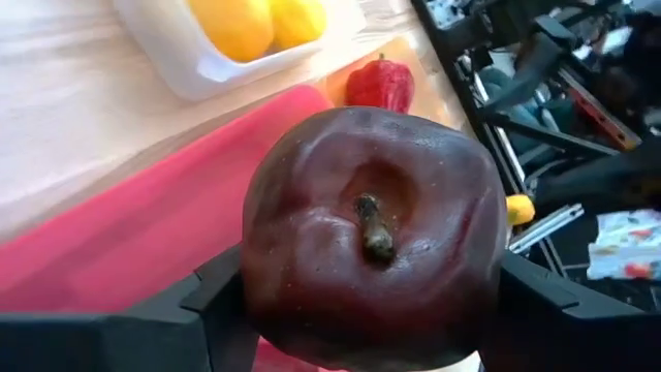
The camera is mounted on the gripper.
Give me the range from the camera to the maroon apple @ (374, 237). Approximately 6.6 centimetres.
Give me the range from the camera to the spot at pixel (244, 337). Approximately 8.0 centimetres.
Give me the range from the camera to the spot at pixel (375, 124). Approximately 8.0 centimetres.
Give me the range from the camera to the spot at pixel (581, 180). Approximately 24.2 centimetres.
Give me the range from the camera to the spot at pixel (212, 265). Approximately 7.9 centimetres.
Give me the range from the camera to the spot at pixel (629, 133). Approximately 25.6 centimetres.
